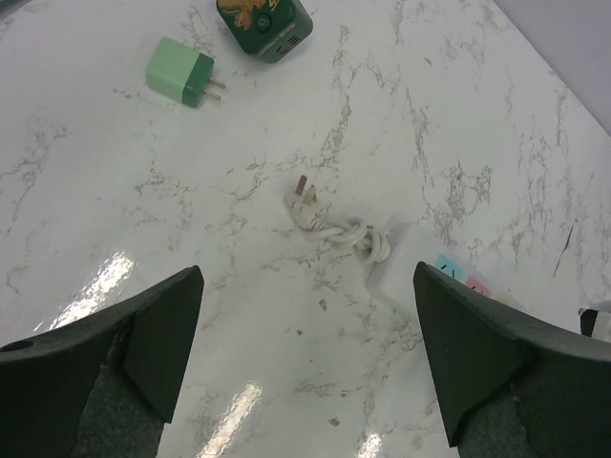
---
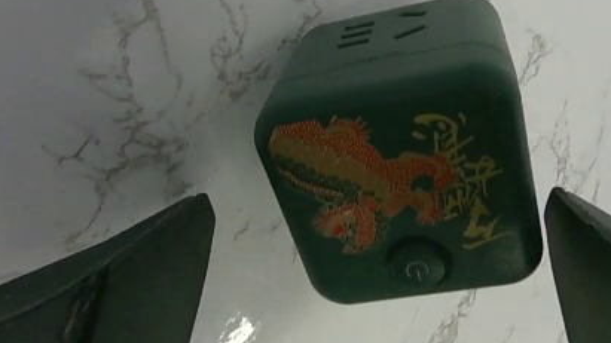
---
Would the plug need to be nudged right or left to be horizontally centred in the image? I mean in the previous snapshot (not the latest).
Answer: right
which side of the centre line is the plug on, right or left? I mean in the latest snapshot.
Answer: right
